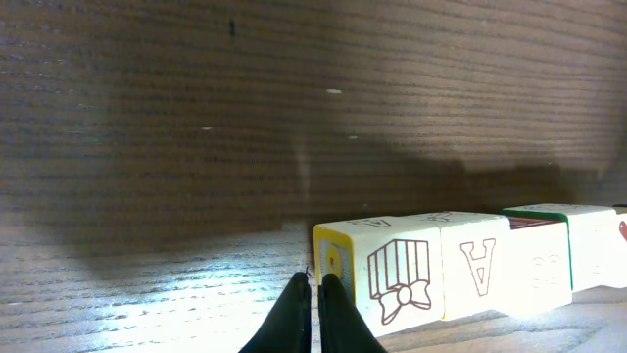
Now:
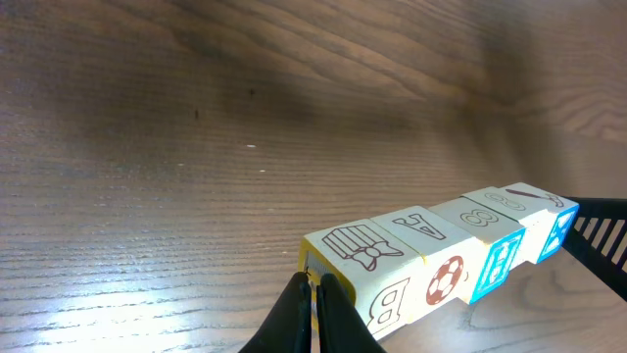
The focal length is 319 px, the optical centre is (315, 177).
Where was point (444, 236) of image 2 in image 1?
moved
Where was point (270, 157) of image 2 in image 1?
[368, 111]
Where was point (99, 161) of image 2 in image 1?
[53, 124]
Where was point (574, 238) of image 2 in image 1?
moved
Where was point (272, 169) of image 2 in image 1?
[370, 133]
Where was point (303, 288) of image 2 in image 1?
on the gripper
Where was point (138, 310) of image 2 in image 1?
out of view
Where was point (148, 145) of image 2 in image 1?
[144, 92]
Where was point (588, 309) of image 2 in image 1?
out of view
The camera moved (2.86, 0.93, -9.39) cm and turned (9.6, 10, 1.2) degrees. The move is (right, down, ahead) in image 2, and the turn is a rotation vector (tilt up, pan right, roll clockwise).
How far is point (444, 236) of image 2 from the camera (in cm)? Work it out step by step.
In image 1: it moved, so can't triangulate
Depth ≈ 11.3 cm
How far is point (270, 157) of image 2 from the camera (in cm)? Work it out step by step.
In image 1: (368, 111)
Lens distortion: small
With the camera's turn undone = (368, 111) rotated by (-9.6, -10, -1.2) degrees = (310, 166)
Disparity in x = 310 - 270 = 40 px
Pixels from centre = 310 - 315 = -5 px
Depth = (focal length × move right - pixels from centre × move ahead) / disparity = (319 × 2.86 - (-5) × (-9.39)) / 40 = (912.34 - 46.95) / 40 = 865.39 / 40 = 21.6 cm
